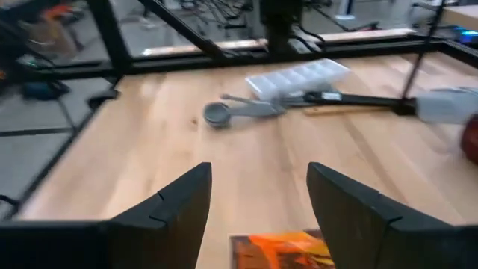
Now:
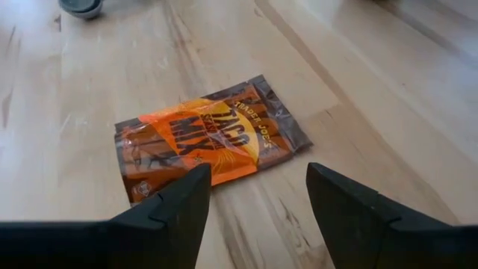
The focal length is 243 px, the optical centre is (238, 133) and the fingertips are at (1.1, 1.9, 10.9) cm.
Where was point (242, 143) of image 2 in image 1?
out of view
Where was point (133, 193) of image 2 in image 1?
out of view
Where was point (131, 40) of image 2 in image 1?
[246, 153]
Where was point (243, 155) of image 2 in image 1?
out of view
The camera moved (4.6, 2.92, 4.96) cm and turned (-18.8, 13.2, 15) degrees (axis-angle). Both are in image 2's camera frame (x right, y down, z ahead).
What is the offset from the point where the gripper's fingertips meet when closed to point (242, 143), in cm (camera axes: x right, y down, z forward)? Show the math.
Match in image 1: out of view, so can't triangulate
Depth ≈ 17.0 cm
Right of the camera = (x − centre x) × depth ÷ focal length = (242 − 238) × 17.0 ÷ 243 = 0.3 cm
Down from the camera = (y − centre y) × depth ÷ focal length = (143 − 133) × 17.0 ÷ 243 = 0.7 cm
From the fingertips = (right, down, depth) − fingertips = (0.3, 0.7, 17.0) − (1.1, 1.9, 10.9) = (-0.8, -1.2, 6.1) cm
Between the fingers? no
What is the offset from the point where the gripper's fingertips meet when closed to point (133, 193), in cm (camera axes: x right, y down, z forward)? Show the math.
Match in image 1: out of view, so can't triangulate
Depth ≈ 14.7 cm
Right of the camera = (x − centre x) × depth ÷ focal length = (133 − 238) × 14.7 ÷ 243 = -6.4 cm
Down from the camera = (y − centre y) × depth ÷ focal length = (193 − 133) × 14.7 ÷ 243 = 3.6 cm
From the fingertips = (right, down, depth) − fingertips = (-6.4, 3.6, 14.7) − (1.1, 1.9, 10.9) = (-7.5, 1.7, 3.8) cm
Between the fingers? no
